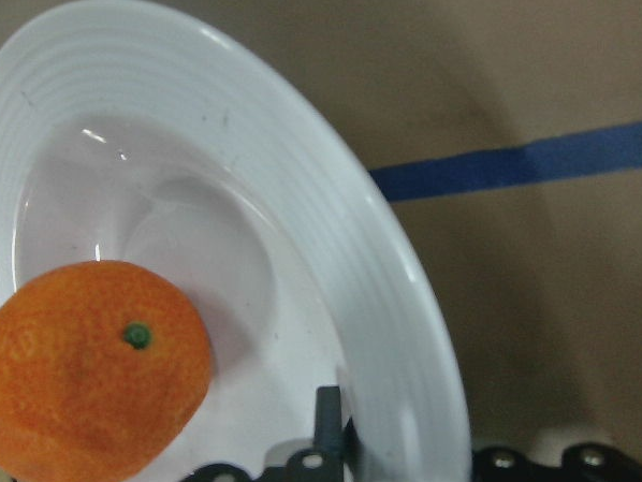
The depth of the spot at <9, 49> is 0.14 meters.
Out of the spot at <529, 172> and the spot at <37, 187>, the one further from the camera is the spot at <37, 187>.
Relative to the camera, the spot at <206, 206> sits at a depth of 0.16 meters.
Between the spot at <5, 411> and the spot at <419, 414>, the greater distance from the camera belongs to the spot at <5, 411>.
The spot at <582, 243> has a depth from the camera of 0.11 meters.
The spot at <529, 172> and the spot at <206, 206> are 0.10 meters apart.
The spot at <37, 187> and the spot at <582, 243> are 0.17 meters apart.
